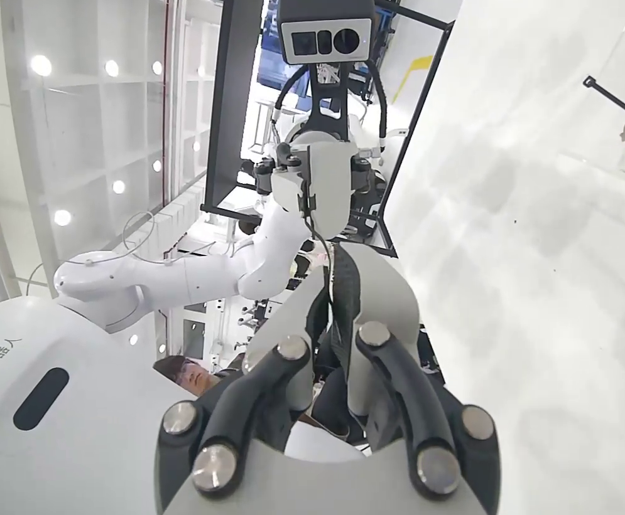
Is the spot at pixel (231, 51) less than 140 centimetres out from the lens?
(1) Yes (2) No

1

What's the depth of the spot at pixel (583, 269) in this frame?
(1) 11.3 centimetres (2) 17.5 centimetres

2

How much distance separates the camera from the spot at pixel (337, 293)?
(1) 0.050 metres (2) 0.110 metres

2

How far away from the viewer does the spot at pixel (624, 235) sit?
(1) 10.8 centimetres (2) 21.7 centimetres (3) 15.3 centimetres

3

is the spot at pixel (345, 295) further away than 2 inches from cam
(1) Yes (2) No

1

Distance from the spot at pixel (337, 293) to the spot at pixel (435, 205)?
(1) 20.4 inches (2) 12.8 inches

2

